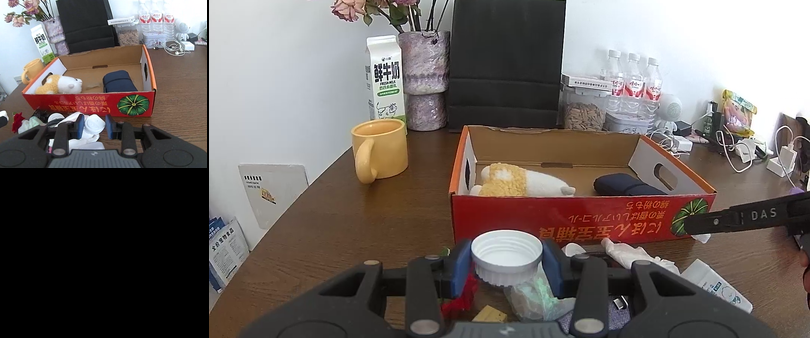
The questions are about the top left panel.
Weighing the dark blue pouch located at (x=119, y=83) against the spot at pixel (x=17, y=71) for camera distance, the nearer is the dark blue pouch located at (x=119, y=83).
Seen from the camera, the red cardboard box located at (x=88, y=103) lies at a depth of 23 centimeters.
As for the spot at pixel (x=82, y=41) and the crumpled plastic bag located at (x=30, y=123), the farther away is the spot at pixel (x=82, y=41).
